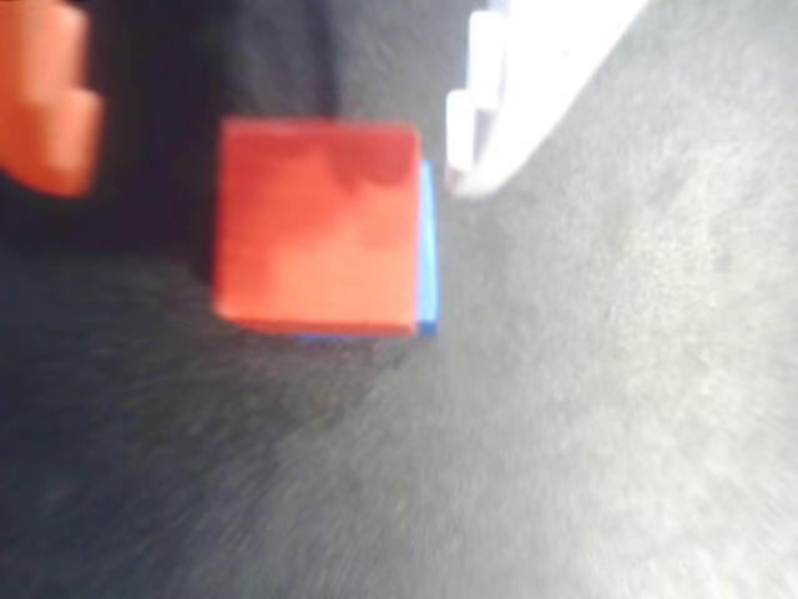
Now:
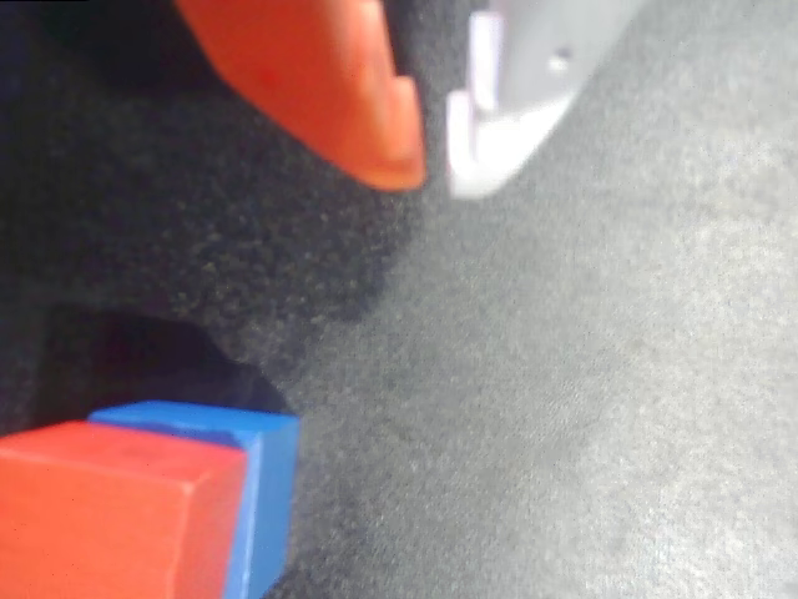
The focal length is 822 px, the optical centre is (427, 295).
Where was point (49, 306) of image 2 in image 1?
[179, 150]
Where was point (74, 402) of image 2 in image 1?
[212, 225]
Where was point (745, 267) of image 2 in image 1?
[755, 45]
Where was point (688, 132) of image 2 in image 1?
out of view
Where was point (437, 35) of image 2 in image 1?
out of view
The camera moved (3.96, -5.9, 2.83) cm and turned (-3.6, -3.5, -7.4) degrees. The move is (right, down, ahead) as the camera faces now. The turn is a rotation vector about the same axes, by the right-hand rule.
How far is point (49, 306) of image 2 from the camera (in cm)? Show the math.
Match in image 1: (179, 150)
Lens distortion: too large to triangulate
Estimated depth ~ 17.6 cm
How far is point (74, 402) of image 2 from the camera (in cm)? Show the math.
Match in image 1: (212, 225)
Lens distortion: too large to triangulate
Estimated depth ~ 17.3 cm
